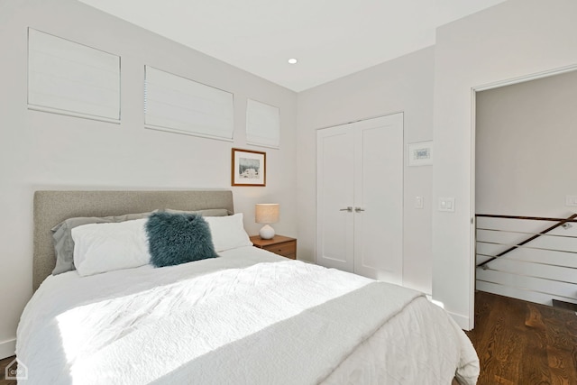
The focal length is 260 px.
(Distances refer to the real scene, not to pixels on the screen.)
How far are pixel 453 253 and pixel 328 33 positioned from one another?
7.91 feet

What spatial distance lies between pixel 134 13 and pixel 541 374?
4.18 metres

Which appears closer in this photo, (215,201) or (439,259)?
(439,259)

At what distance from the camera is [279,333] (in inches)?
40.0

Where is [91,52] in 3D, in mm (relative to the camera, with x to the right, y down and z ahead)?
(-1687, -1197, 2246)

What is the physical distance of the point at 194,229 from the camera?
216cm

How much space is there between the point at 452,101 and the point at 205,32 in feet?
8.05

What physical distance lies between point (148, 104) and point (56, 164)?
943 millimetres

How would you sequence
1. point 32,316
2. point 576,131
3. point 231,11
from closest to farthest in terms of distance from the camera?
point 32,316 → point 231,11 → point 576,131

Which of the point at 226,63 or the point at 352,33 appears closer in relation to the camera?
the point at 352,33

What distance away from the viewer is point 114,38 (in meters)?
2.37

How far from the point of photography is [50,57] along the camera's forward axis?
2061mm

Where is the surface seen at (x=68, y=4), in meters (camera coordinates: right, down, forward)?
(-1.79, -1.53, 2.13)

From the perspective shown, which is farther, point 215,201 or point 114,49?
point 215,201

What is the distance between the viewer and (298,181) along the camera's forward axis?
4.13 meters

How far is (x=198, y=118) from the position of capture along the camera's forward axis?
2963mm

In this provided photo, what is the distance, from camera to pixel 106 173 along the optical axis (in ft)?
7.64

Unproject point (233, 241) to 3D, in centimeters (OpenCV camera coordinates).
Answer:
(-53, 47, 254)

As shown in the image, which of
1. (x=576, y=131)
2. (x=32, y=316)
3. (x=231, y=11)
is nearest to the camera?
(x=32, y=316)

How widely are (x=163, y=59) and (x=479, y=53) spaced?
297 centimetres

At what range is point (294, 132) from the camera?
413 centimetres

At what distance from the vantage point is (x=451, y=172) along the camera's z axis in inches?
95.5

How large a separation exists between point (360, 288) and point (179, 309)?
0.95 m
